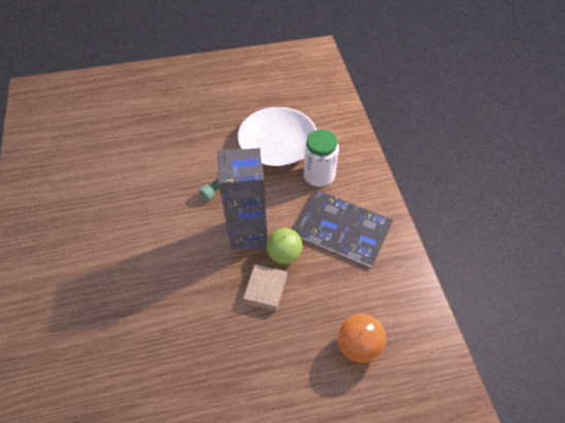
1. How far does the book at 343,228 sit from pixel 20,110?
0.818 m.
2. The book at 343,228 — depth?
0.967 m.
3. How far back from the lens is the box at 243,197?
0.818 m.
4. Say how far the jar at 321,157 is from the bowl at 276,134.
0.196 m.
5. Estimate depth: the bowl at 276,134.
1.123 m.
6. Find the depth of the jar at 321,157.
0.963 m.
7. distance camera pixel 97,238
0.973 m.
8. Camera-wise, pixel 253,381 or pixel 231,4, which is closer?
Pixel 253,381.
